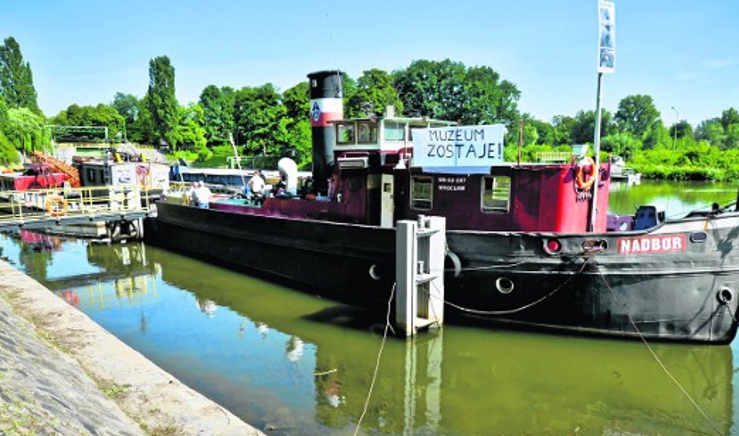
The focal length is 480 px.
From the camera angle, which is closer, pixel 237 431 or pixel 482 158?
pixel 237 431

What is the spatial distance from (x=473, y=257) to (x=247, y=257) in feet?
24.8

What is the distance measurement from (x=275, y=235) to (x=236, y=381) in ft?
18.1

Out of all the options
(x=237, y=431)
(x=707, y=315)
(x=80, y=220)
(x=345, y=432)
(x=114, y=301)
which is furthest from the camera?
(x=80, y=220)

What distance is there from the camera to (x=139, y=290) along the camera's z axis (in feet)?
43.8

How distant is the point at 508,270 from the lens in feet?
29.8

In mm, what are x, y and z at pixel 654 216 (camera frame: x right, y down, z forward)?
(5786, -37, 9731)

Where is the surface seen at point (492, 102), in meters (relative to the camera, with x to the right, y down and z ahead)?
(14.64, -13.68, 56.49)

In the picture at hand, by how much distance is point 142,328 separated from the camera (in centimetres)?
1044

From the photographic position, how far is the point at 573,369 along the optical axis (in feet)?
26.6

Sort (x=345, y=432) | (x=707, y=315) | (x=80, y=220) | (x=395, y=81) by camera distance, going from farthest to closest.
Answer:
1. (x=395, y=81)
2. (x=80, y=220)
3. (x=707, y=315)
4. (x=345, y=432)

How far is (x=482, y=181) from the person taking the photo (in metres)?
9.66

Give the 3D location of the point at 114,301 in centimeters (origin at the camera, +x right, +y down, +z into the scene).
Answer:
(-656, 214, 1240)

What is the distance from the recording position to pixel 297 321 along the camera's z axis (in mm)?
10544

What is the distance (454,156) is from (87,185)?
22.8m

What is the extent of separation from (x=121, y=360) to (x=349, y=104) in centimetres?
4767

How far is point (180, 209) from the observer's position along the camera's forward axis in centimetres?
1696

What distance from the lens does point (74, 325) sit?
792 centimetres

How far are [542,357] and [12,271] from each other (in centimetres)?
1171

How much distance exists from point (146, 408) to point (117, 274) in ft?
35.7

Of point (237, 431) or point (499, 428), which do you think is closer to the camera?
point (237, 431)

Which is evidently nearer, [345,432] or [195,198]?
[345,432]

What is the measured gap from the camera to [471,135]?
29.8ft
